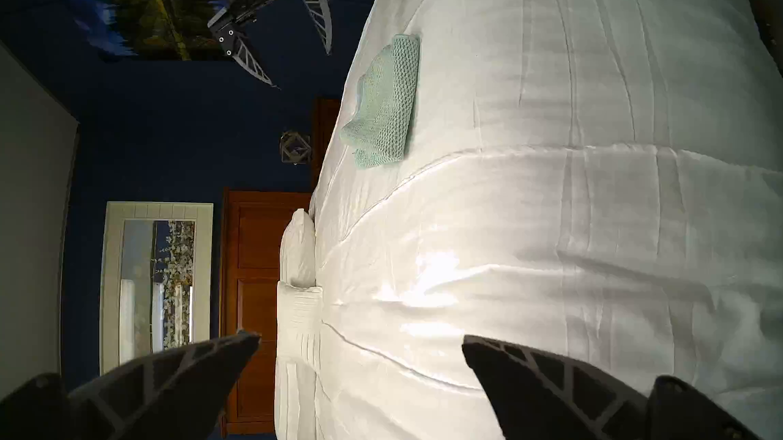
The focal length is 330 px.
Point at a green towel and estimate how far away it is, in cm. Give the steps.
Location: (376, 131)
Opposite edges: (367, 167), (391, 42)
Apparent size = √((391 − 367)² + (167 − 42)²) = 127 px
Physical size ≈ 18.3 cm
Distance = focal length × physical size ÷ apparent size = 330 × 18.3 ÷ 127 = 47.6 cm
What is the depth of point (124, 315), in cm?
206.9
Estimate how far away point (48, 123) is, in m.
1.762
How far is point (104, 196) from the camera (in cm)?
212.1
